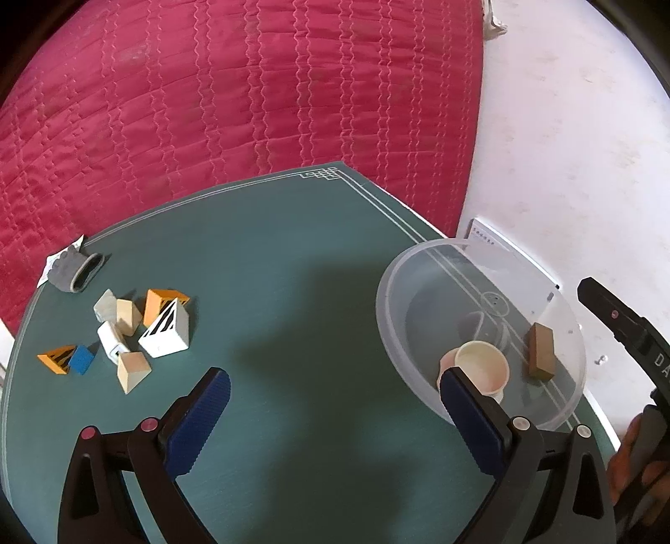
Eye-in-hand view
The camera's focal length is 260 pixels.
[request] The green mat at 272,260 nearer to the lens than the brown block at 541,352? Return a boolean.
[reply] false
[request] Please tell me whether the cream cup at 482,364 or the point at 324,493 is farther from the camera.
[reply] cream cup at 482,364
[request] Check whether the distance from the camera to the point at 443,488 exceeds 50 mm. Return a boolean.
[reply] true
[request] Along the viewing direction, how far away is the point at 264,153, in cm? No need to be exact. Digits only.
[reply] 48
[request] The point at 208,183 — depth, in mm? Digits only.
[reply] 467
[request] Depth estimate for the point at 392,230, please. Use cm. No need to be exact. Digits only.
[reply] 34
